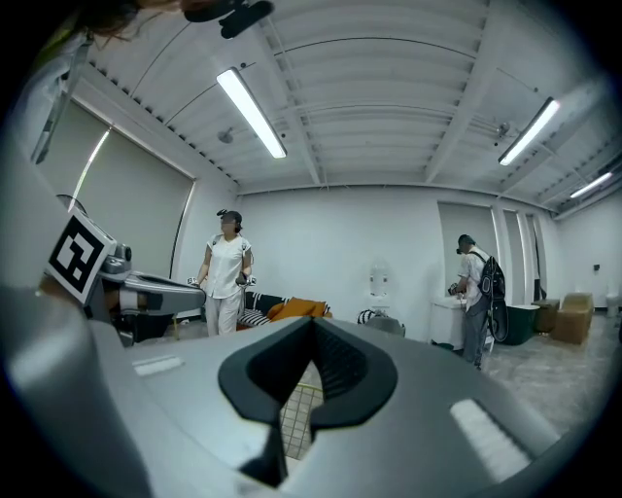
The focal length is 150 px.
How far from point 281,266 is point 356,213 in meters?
1.582

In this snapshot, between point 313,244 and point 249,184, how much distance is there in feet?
6.717

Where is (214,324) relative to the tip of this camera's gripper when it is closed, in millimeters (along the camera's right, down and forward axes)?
(-1049, 783, 1156)

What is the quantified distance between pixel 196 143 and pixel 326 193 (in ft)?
7.982

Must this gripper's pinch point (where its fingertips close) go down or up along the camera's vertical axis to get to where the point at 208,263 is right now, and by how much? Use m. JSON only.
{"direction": "down", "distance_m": 0.144}

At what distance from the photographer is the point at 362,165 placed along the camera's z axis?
222.6 centimetres

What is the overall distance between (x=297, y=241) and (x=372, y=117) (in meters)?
2.130

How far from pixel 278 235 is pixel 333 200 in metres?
1.198

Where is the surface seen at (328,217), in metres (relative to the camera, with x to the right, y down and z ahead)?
(0.252, -0.483, 2.515)

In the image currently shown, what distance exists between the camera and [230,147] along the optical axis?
193.3 cm

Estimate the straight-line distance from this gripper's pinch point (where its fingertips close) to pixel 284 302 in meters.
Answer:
2.401

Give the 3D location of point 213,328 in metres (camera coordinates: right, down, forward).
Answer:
(-1.075, 0.884, 1.258)

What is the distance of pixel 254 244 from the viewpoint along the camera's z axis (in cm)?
276.6

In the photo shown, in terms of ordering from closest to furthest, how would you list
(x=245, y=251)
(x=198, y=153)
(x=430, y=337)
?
(x=245, y=251)
(x=430, y=337)
(x=198, y=153)

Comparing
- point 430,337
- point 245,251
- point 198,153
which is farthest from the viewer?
point 198,153

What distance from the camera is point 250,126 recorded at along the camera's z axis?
1.581 meters

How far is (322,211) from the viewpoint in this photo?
8.431ft

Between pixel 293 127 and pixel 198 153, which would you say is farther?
pixel 198 153

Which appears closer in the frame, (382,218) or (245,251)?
(245,251)

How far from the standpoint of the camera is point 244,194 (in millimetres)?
2955

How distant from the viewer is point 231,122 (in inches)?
57.71

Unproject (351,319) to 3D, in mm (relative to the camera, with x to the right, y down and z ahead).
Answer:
(567, 1147, 2090)

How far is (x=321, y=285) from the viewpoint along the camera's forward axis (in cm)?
230.8

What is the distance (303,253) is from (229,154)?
216.3 centimetres

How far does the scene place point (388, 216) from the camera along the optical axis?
226.5 cm

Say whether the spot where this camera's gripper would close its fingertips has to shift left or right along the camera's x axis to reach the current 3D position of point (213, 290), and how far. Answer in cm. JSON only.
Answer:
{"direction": "left", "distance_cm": 98.4}

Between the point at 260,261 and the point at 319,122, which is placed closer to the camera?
the point at 319,122
